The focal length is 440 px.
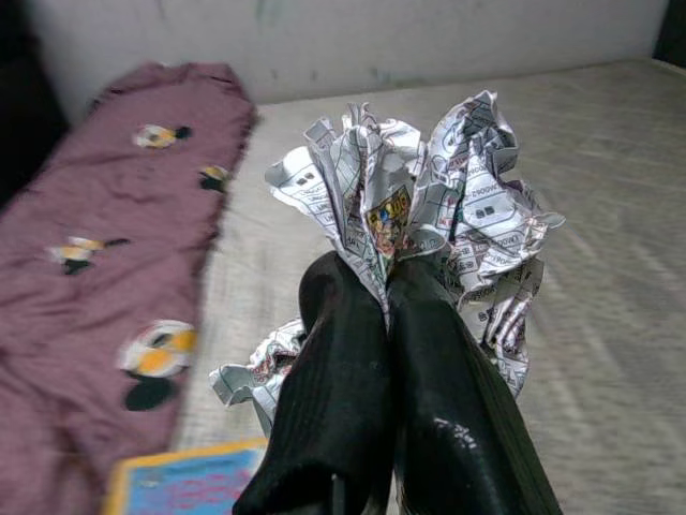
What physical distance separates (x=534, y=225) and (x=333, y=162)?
2.10 inches

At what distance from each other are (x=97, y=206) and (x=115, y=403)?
0.509m

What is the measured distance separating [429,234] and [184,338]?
1.709ft

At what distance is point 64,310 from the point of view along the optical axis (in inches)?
24.54

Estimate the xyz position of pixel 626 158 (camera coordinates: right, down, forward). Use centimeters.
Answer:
(53.9, -18.4, 82.7)

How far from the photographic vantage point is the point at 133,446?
0.445 metres

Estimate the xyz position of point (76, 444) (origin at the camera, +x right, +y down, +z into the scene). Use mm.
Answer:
(-267, 190, 438)

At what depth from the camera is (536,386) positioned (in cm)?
45.9

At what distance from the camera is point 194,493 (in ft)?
1.331

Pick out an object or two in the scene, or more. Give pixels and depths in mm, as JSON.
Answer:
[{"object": "crumpled printed paper wrapper", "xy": [461, 193], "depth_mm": 110}]

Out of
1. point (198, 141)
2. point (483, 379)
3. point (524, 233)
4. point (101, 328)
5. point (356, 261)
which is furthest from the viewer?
point (198, 141)

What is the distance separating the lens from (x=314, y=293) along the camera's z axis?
85 mm

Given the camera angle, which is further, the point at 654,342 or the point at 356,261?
the point at 654,342

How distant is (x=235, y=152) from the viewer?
39.24 inches

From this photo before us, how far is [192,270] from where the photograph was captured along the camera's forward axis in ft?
2.192

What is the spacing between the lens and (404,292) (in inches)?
3.10

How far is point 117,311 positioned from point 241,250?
207 millimetres

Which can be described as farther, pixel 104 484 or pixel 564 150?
pixel 564 150
